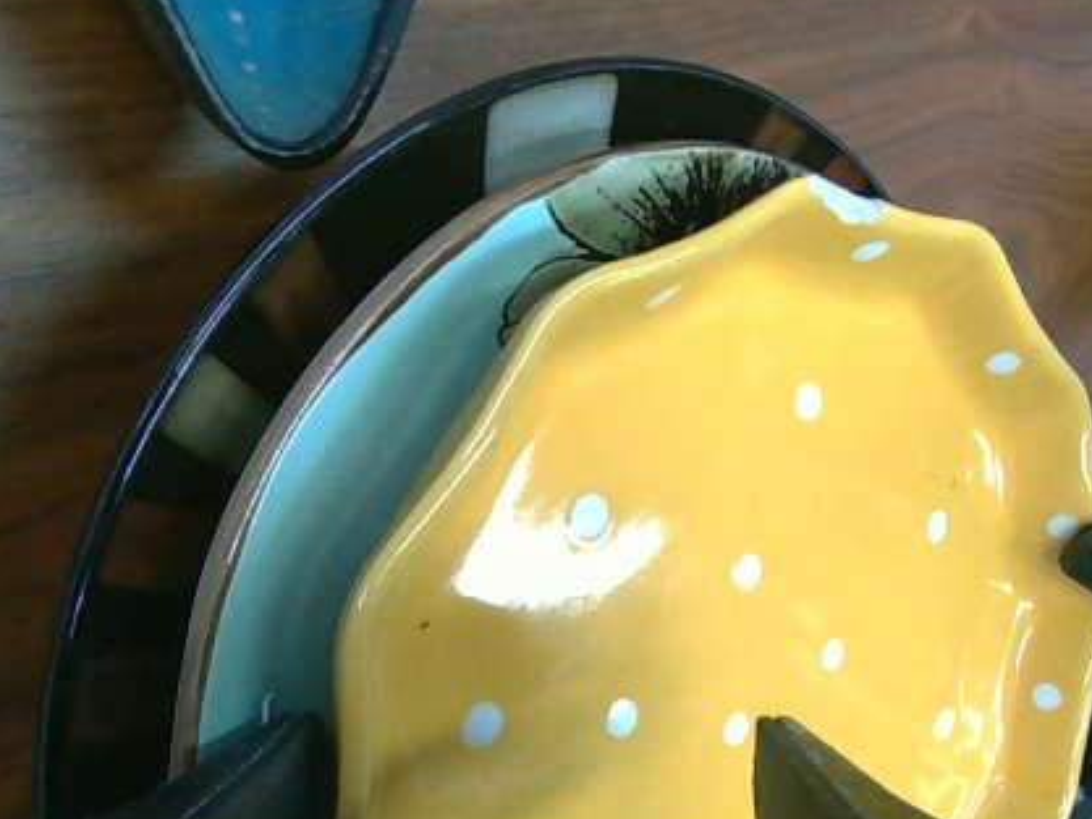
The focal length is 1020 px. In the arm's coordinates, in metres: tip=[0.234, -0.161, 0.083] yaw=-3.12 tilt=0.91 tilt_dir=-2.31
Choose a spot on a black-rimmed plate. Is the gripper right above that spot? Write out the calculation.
Black-rimmed plate: at (158, 503)
Spot straight below the gripper: (493, 711)
Gap right in the image ≈ -0.043 m
Gap up in the image ≈ 0.035 m
Image right, in the arm's axes = (cos(yaw), sin(yaw)) = (cos(-3.12), sin(-3.12)) = (-1.000, -0.022)
Image up, in the arm's axes = (-sin(yaw), cos(yaw)) = (0.022, -1.000)
Move = gap right × image right + gap up × image up = -0.043 × (-1.000, -0.022) + 0.035 × (0.022, -1.000) = (0.044, -0.034) m
Goal = tip + move = (0.234, -0.161) + (0.044, -0.034) = (0.278, -0.195) m
Length of the move = √(0.044² + (-0.034)²) = 0.056 m
Lined up (within 0.02 m)? 0.056 ≥ 0.02, so no
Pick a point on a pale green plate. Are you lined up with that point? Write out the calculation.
Pale green plate: at (302, 529)
Spot straight below the gripper: (493, 711)
Gap right in the image ≈ -0.027 m
Gap up in the image ≈ 0.032 m
Image right, in the arm's axes = (cos(yaw), sin(yaw)) = (cos(-3.12), sin(-3.12)) = (-1.000, -0.022)
Image up, in the arm's axes = (-sin(yaw), cos(yaw)) = (0.022, -1.000)
Move = gap right × image right + gap up × image up = -0.027 × (-1.000, -0.022) + 0.032 × (0.022, -1.000) = (0.028, -0.031) m
Goal = tip + move = (0.234, -0.161) + (0.028, -0.031) = (0.262, -0.192) m
Length of the move = √(0.028² + (-0.031)²) = 0.042 m
Lined up (within 0.02 m)? 0.042 ≥ 0.02, so no
